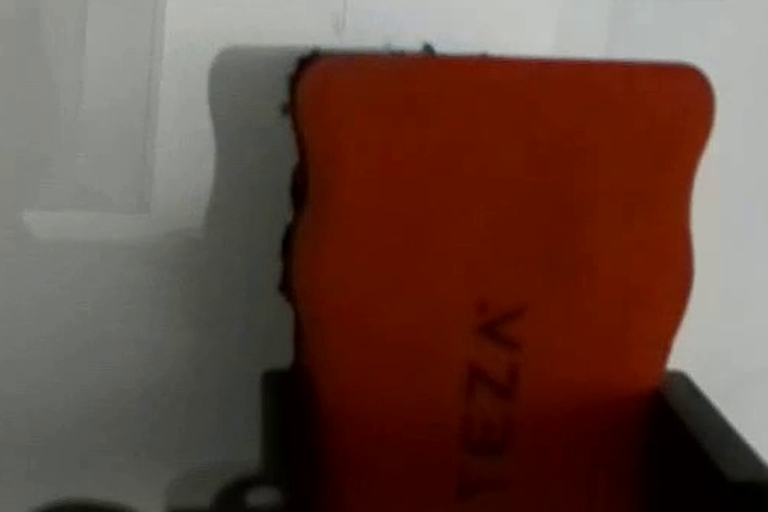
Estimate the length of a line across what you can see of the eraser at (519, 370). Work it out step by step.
True span ~ 5.1 cm
Endpoints: (294, 361), (661, 377)
Span in the image = sqrt((661 - 294)**2 + (377 - 361)**2) = 367 px
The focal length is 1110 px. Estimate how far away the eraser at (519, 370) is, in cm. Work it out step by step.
Depth = focal length * true span / span in the image = 1110 * 5.1 / 367 = 15.4 cm
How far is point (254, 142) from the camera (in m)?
0.163
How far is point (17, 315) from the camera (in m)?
0.153
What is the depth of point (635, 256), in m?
0.149
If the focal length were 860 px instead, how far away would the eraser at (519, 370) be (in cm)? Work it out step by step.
Depth = focal length * true span / span in the image = 860 * 5.1 / 367 = 12.0 cm
